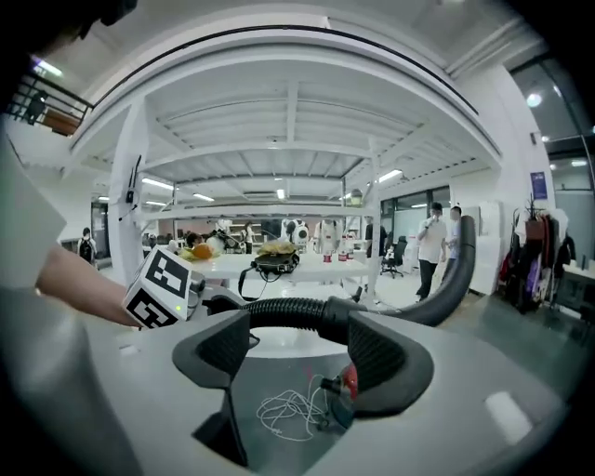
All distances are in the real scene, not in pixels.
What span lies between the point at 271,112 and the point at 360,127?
4.544 feet

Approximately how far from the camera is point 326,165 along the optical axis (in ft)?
3.85

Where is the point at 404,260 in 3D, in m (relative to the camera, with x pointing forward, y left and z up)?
(3.732, -3.324, -0.657)

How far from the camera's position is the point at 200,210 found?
817mm

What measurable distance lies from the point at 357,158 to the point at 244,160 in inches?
35.60

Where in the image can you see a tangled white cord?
(290, 413)

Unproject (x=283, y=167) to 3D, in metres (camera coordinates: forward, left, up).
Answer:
(1.228, 0.138, 0.673)

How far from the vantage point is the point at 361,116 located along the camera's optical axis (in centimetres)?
152.9

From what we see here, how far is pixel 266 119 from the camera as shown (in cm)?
163.3

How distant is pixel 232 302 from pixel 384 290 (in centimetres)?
333.2

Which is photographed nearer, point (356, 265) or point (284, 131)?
point (356, 265)

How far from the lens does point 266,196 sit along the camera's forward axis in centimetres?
531.7

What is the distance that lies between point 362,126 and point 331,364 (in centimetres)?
298.6

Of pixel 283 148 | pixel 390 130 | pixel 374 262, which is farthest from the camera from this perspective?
pixel 390 130

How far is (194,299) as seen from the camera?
0.542ft

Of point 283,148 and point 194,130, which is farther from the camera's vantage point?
point 194,130

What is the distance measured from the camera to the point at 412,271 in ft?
11.71

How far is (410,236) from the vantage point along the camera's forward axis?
3620mm
